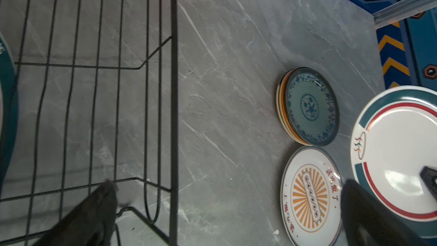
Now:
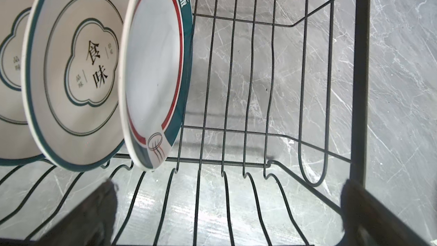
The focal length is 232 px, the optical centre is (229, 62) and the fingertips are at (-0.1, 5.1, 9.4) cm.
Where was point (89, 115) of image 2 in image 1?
out of view
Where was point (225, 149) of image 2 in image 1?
[63, 213]
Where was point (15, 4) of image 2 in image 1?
out of view
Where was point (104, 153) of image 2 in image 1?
out of view
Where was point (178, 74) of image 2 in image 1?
out of view
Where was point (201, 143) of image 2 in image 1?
[28, 215]
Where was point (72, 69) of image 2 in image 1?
out of view
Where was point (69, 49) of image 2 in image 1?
out of view
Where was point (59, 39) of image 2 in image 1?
out of view
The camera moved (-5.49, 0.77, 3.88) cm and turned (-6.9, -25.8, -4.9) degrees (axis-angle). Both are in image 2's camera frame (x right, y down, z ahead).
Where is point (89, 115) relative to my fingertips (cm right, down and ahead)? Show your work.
Same point in image 1: out of view, so can't triangulate
Estimated depth: about 20.8 cm
Right of the camera: about -12.6 cm
Down from the camera: about 4.5 cm
Offset = (right, down, depth) - fingertips = (-12.6, 4.5, 20.8) - (-0.1, 5.1, 9.4) = (-12.5, -0.6, 11.4) cm
Is that point where the fingertips would close? no
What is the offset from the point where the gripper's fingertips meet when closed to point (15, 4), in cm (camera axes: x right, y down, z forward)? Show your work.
Same point in image 1: out of view, so can't triangulate
Estimated depth: about 18.5 cm
Right of the camera: about -17.1 cm
Down from the camera: about -4.3 cm
Offset = (right, down, depth) - fingertips = (-17.1, -4.3, 18.5) - (-0.1, 5.1, 9.4) = (-17.0, -9.4, 9.1) cm
Is that point where the fingertips would close? no
